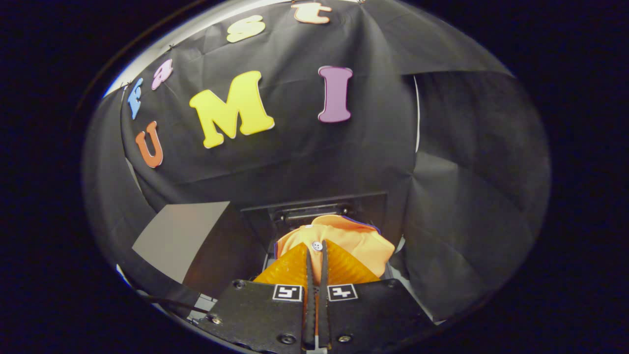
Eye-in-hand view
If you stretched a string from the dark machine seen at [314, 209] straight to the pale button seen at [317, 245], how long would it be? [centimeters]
20.4 cm

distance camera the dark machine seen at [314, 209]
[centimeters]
33.1 cm

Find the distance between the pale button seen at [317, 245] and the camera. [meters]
0.127 m

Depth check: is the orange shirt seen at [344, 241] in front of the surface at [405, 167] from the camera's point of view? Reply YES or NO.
YES

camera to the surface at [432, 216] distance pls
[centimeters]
53.8 cm

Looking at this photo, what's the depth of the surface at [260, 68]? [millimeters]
441 mm

